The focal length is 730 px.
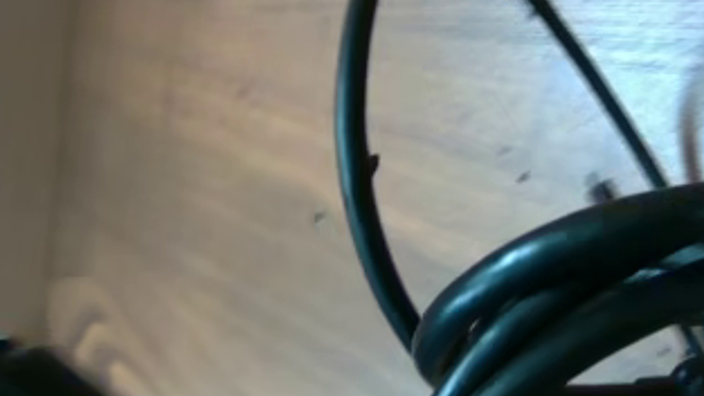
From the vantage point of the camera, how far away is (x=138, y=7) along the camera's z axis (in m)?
0.644

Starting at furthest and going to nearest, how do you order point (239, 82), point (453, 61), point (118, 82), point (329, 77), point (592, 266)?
1. point (118, 82)
2. point (239, 82)
3. point (329, 77)
4. point (453, 61)
5. point (592, 266)

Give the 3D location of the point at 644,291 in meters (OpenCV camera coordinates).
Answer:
(0.032, 0.010, 0.076)

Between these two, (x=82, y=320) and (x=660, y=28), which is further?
(x=82, y=320)

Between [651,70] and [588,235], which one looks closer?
[588,235]

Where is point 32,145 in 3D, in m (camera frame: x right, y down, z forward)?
(-0.333, -0.053, 0.800)

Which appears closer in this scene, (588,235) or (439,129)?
(588,235)

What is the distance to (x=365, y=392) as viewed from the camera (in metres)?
0.378

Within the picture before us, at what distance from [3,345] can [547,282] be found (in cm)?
16.2

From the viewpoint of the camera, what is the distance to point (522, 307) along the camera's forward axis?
8.0cm

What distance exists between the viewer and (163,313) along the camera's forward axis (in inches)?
23.01

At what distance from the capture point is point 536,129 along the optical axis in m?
0.298

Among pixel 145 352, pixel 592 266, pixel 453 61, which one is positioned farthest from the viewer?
pixel 145 352

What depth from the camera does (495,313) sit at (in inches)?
3.23

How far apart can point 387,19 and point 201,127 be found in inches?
8.22

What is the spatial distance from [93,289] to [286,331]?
1.119ft

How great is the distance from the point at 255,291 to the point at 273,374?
55mm

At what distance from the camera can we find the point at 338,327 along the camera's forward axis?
0.401 m

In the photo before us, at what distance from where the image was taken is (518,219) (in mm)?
303

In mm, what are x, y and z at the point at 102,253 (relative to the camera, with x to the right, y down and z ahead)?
(-230, 53, 699)

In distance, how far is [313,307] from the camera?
1.376 ft

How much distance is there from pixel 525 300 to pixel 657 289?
0.014 meters

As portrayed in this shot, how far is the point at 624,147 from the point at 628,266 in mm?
202
